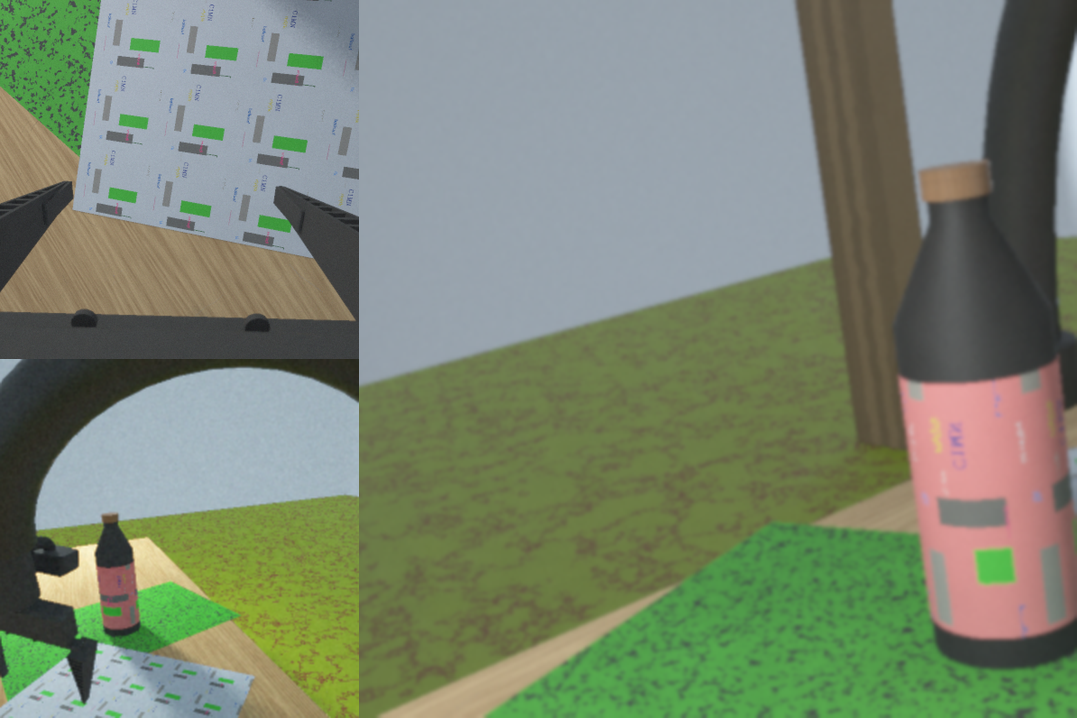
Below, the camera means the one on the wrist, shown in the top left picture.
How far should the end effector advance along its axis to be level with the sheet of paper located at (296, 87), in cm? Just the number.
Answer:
5.4
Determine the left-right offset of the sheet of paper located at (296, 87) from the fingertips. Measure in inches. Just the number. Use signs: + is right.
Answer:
+3.2
